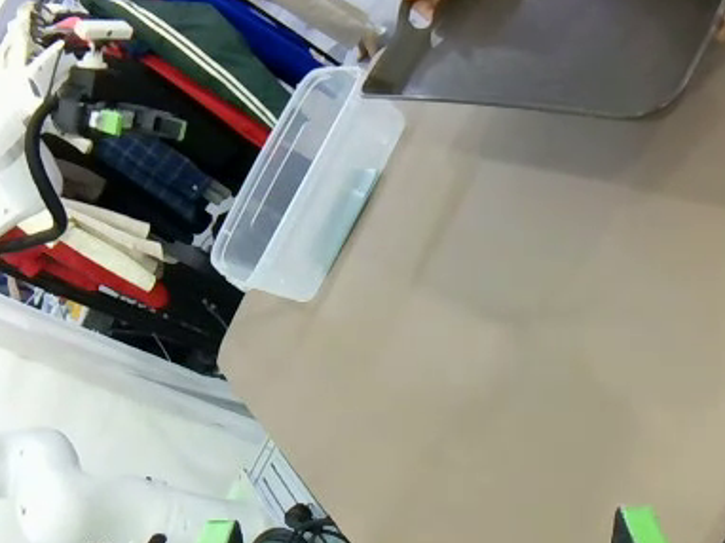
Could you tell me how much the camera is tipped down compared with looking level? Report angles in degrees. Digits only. 30
